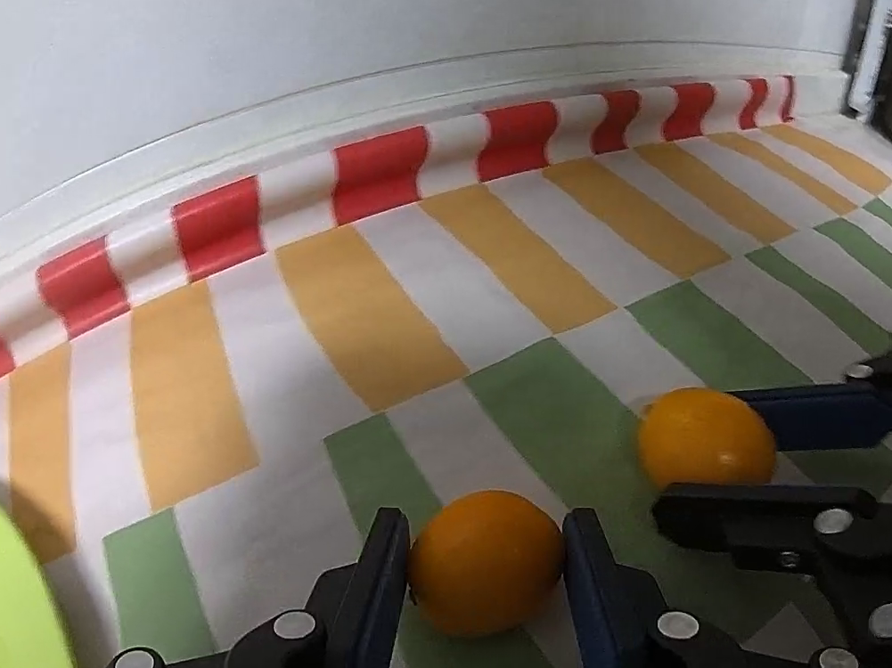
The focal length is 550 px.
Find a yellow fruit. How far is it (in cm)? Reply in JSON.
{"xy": [483, 565], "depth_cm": 10.5}
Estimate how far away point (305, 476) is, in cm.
15.0
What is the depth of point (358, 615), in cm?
8.1
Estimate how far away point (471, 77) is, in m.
0.242
